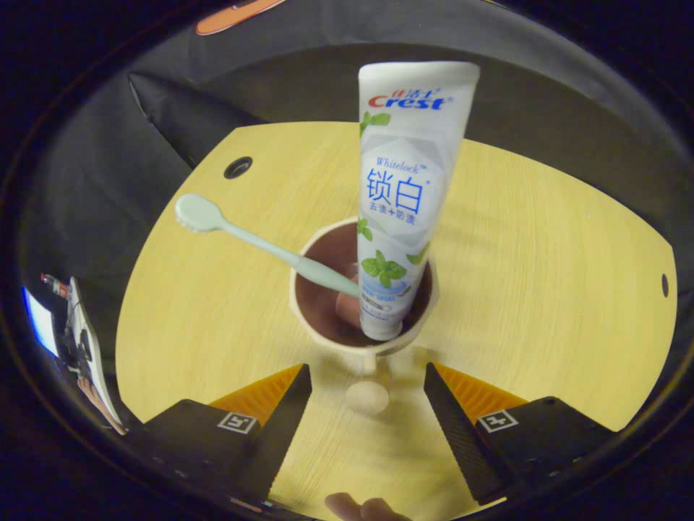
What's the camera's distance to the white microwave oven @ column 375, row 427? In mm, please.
Not found.
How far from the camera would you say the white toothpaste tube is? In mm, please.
79 mm.
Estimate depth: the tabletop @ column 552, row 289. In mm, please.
182 mm.
